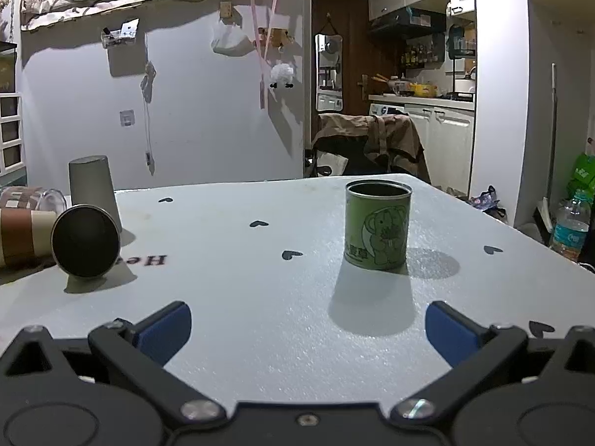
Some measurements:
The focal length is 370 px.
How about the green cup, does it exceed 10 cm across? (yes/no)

no

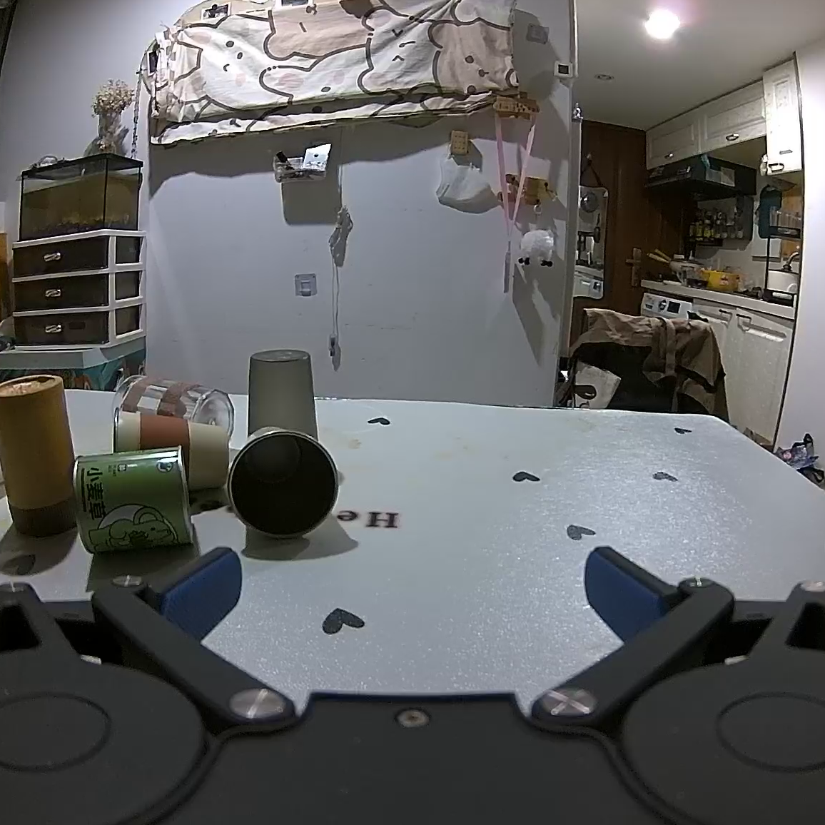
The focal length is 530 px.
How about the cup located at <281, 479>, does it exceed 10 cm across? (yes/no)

no

